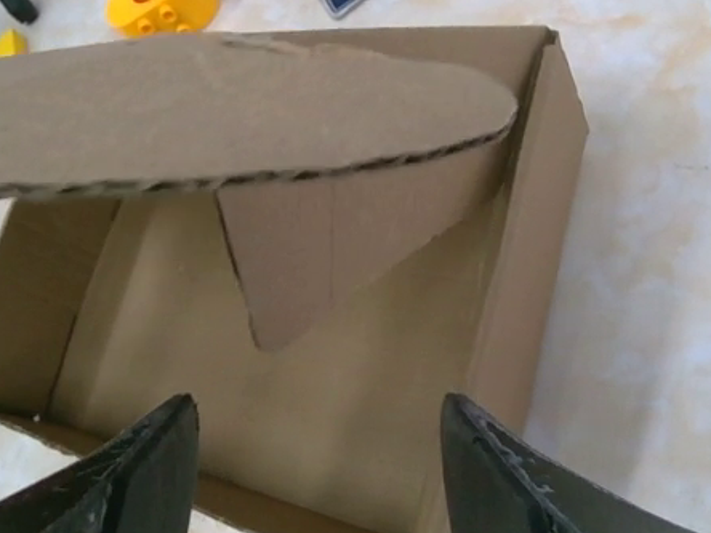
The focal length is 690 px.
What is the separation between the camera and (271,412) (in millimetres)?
313

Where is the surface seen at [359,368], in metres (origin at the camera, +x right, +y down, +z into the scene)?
(0.001, 0.045, 0.303)

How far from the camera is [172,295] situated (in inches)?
14.34

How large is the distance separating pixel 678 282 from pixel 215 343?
209mm

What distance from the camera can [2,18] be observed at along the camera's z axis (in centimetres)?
54.5

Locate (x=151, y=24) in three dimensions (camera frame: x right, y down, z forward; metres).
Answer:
(-0.122, -0.143, 0.417)

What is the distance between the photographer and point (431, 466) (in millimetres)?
271

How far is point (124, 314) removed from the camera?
14.71 inches

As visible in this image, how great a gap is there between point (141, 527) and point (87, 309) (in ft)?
1.025

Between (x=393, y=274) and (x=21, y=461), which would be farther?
(x=21, y=461)

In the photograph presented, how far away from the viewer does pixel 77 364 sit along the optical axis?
373 mm

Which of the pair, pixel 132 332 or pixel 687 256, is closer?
pixel 687 256

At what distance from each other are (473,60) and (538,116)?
0.119 ft

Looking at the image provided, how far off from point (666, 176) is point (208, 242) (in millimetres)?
220

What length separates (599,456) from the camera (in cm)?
25.0

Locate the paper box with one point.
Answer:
[500, 245]

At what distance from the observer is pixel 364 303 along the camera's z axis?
12.37 inches
